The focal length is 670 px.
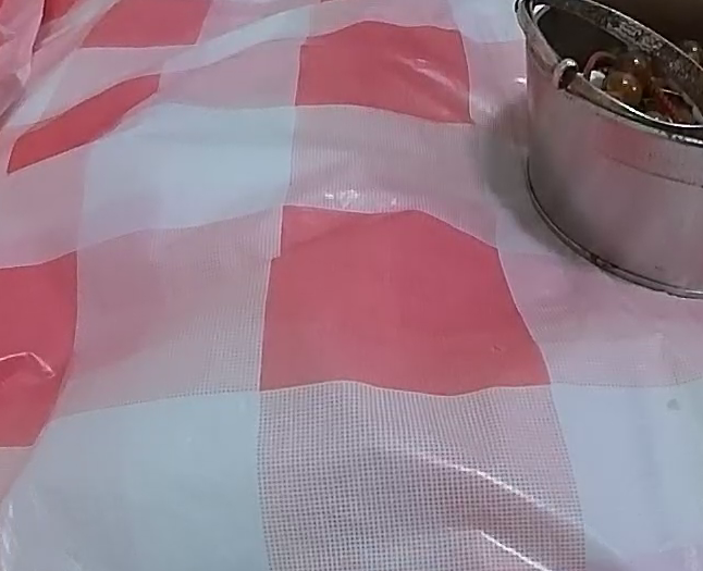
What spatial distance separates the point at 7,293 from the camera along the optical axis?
163 millimetres

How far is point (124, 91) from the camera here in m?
0.234

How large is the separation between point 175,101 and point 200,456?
0.423 ft

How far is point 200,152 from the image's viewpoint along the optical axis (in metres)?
0.179

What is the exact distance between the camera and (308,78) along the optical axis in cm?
20.8

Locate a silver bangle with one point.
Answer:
(609,49)

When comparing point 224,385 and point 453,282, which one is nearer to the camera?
point 224,385

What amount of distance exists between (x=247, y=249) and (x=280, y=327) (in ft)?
0.087

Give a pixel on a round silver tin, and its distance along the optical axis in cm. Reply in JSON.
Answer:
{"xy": [675, 205], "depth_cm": 14.3}

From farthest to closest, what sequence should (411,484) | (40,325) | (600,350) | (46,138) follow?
(46,138) > (40,325) > (600,350) > (411,484)

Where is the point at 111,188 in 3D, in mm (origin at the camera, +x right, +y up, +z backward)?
(-65, 28, -175)

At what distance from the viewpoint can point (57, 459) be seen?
4.94 inches

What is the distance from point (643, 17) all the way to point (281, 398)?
16.5 centimetres

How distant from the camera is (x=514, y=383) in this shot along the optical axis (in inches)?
4.94

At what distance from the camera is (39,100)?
258 millimetres

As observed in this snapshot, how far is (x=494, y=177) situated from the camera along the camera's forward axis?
0.614 feet

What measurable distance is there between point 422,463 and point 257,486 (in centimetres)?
2.9

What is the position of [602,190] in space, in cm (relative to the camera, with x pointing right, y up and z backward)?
(6.0, 2.5, -15.5)

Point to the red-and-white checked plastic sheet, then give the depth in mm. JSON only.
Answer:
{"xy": [401, 389], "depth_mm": 123}

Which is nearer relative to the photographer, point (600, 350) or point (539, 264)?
point (600, 350)
